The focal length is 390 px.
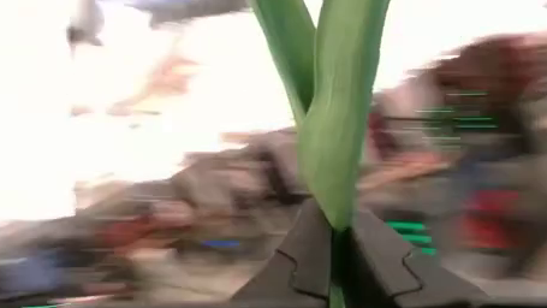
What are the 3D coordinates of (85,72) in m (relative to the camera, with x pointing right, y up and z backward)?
(-1.672, 0.725, -3.512)

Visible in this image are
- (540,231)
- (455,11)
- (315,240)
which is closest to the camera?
(315,240)

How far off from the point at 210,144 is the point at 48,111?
56.80 inches

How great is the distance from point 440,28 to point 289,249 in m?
3.461

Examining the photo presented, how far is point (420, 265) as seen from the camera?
67mm

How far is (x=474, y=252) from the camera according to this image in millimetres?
2751

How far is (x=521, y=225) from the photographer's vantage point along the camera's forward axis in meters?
2.626

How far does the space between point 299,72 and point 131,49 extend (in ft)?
12.494

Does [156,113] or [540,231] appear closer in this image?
[540,231]

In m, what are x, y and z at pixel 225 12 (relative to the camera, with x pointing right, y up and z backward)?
(-0.444, 1.314, -3.626)

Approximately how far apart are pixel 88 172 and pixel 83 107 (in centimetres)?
58.4

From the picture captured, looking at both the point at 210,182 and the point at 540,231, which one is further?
the point at 210,182

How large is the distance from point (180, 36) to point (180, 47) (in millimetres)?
99

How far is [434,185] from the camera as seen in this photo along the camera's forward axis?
2947mm

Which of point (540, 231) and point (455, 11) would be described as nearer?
point (540, 231)

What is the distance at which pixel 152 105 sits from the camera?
11.793 ft

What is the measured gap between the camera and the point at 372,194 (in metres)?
3.174

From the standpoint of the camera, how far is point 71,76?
11.462ft

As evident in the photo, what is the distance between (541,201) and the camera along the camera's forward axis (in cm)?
257.9

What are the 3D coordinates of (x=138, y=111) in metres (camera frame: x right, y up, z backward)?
(-1.226, 0.390, -3.585)

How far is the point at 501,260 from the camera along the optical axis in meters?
2.661

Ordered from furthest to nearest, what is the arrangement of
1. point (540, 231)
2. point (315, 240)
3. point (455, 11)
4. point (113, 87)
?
point (113, 87), point (455, 11), point (540, 231), point (315, 240)

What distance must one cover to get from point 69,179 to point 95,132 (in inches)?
18.95
